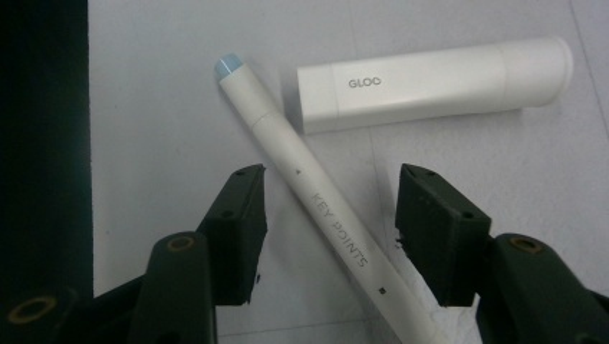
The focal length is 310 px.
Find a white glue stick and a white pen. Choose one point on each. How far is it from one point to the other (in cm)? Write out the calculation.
White glue stick: at (438, 82), depth ≈ 10.2 cm
White pen: at (323, 208), depth ≈ 10.4 cm
Offset across the image ≈ 5.6 cm
Depth offset = 10.4 − 10.2 = 0.2 cm
Distance = √(offset across the image² + depth offset²) = √(5.6² + 0.2²) = 5.6 cm
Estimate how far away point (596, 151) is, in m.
0.120
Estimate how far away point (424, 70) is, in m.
0.102
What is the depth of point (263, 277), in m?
0.113
